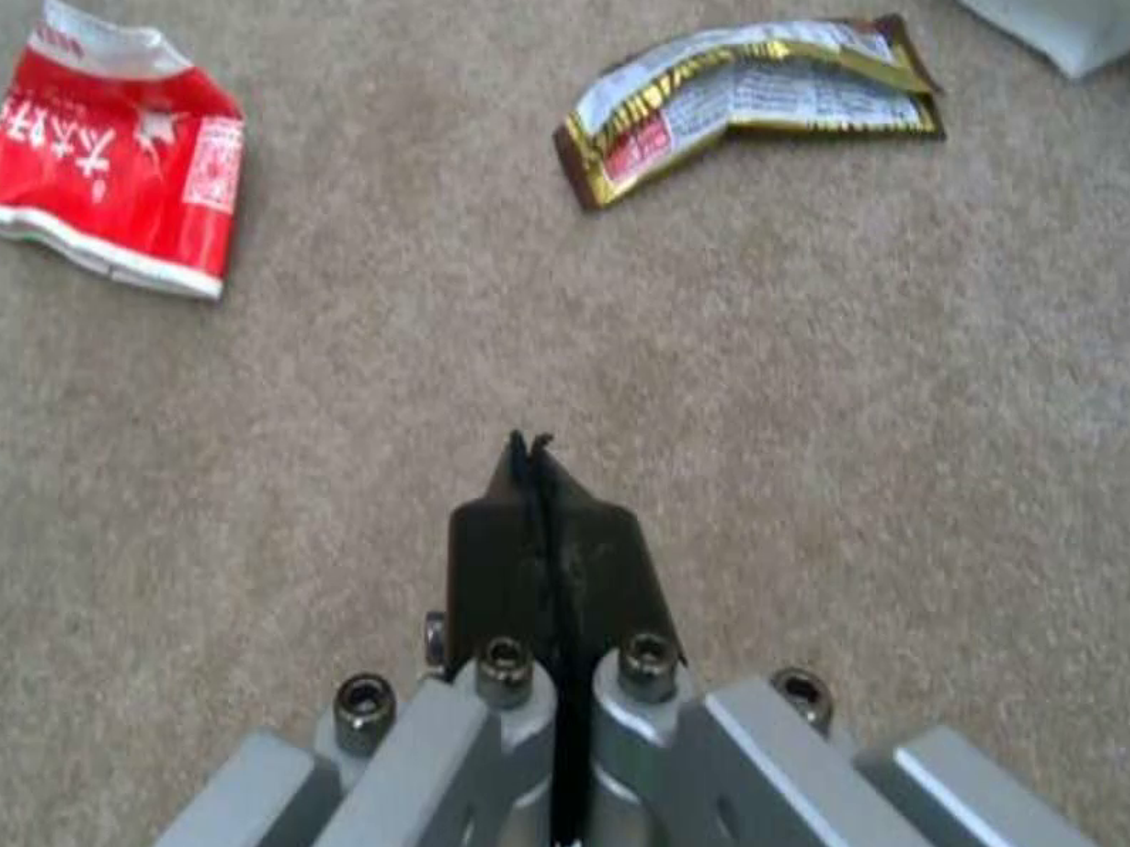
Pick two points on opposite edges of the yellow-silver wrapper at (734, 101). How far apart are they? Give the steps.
Real size ≈ 19.0 cm
Opposite edges: (555, 140), (920, 62)
Apparent size = sqrt((920 - 555)^2 + (140 - 62)^2) = 373 px
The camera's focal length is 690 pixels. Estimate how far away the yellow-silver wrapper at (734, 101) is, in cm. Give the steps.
Depth = focal length * real size / apparent size = 690 * 19.0 / 373 = 35.1 cm
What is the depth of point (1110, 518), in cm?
26.3
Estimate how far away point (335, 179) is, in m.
0.358
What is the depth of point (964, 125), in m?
0.341
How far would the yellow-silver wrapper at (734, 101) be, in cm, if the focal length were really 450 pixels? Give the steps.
Depth = focal length * real size / apparent size = 450 * 19.0 / 373 = 22.9 cm
